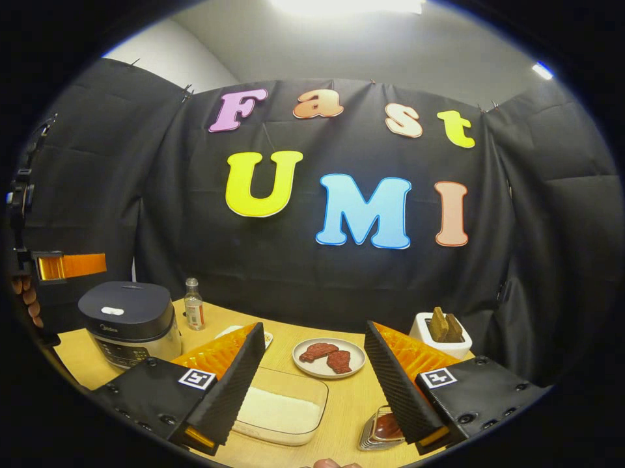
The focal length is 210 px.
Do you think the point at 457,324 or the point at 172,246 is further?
the point at 172,246

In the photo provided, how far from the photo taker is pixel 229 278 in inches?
30.97

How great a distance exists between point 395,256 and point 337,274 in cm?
23.6

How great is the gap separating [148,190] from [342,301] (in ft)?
3.508

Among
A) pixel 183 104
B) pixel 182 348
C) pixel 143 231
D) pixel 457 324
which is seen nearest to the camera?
pixel 457 324

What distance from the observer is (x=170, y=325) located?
34.2 centimetres

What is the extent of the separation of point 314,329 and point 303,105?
106.3 centimetres

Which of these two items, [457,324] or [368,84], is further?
[368,84]

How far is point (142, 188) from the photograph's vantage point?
75.2 cm

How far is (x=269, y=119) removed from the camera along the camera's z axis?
788 mm

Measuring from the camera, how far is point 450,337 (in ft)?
1.053

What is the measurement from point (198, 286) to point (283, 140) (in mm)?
803

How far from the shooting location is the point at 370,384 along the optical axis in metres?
0.356

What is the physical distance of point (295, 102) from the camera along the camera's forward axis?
786 mm

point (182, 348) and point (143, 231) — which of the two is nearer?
point (182, 348)

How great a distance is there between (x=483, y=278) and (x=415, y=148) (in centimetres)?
71.4

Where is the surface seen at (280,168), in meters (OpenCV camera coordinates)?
(-0.126, -0.289, 0.767)

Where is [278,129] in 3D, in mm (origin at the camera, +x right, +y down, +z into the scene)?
(-149, -515, 785)

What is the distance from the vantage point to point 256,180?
783mm

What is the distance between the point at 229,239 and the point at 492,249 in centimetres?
112.0

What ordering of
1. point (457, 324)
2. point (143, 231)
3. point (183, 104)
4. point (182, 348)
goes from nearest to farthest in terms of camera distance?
point (457, 324)
point (182, 348)
point (143, 231)
point (183, 104)

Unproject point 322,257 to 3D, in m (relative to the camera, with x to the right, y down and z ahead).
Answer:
(0.037, 0.100, 0.763)

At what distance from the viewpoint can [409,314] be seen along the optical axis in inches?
28.77
